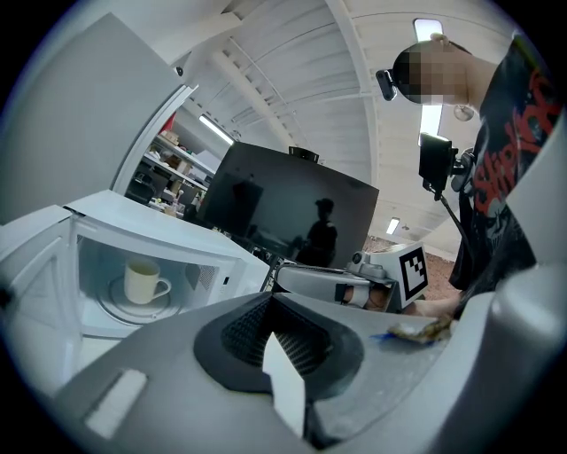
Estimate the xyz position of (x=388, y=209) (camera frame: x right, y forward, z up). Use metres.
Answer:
(2.660, 2.993, 0.438)

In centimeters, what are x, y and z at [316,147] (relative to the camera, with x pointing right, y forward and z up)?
(56.6, 224.8, 146.1)

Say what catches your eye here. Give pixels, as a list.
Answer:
- white cup (145, 281)

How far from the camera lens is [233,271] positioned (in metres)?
0.315

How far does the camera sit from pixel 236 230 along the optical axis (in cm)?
87.7

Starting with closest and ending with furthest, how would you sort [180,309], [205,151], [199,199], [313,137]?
1. [180,309]
2. [199,199]
3. [313,137]
4. [205,151]

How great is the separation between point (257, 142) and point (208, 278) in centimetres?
322.7

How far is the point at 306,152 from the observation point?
0.959 meters

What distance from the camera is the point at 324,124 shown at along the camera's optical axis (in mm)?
1686

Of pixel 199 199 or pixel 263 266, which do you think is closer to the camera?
pixel 263 266

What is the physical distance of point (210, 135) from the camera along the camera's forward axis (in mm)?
2725

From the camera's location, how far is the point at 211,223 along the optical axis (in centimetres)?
89.6

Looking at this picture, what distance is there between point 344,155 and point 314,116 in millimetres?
879

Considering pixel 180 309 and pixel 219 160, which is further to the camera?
pixel 219 160

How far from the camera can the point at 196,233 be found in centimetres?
33.8

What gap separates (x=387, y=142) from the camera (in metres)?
1.428

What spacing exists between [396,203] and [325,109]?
2561mm

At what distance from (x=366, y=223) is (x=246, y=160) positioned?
957 mm
